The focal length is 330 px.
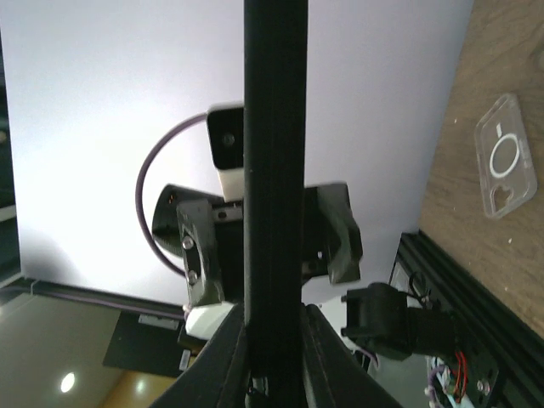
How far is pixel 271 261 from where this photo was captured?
7.3 centimetres

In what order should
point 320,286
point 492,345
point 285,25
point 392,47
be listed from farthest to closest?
point 320,286 > point 392,47 > point 492,345 > point 285,25

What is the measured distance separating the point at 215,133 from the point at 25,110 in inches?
28.54

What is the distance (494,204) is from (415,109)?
0.317 metres

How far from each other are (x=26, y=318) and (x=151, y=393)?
1593mm

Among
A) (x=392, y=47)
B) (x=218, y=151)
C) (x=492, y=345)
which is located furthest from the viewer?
(x=392, y=47)

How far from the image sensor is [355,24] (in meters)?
0.643

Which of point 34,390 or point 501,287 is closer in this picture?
point 501,287

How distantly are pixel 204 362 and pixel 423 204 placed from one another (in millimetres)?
657

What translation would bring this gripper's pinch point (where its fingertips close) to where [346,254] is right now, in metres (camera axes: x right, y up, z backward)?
(0.036, 0.010, -0.067)

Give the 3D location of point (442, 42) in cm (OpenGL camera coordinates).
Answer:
(33.3, 31.4, -63.6)

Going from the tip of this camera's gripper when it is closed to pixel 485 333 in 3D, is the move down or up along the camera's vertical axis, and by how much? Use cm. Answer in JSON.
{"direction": "down", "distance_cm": 12.1}

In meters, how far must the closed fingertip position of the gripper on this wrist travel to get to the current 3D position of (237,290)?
0.129

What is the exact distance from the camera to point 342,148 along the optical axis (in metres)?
0.702

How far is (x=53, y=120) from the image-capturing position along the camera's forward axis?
2.367 ft

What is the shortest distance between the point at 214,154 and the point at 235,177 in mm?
23

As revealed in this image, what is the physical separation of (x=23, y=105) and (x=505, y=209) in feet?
2.993

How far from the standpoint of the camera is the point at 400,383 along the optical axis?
61.8 centimetres

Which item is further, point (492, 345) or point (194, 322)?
point (194, 322)

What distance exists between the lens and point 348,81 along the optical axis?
0.669 m

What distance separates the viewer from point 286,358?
7.7cm

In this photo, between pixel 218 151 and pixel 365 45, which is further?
pixel 365 45

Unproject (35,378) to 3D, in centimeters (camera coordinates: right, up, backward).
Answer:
(-194.7, -144.7, -272.0)

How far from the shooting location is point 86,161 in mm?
742

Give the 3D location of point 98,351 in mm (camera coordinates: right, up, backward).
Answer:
(-1767, -1514, -3368)

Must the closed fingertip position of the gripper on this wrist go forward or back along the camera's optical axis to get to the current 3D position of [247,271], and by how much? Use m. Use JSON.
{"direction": "back", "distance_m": 0.021}

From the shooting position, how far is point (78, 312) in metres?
3.064
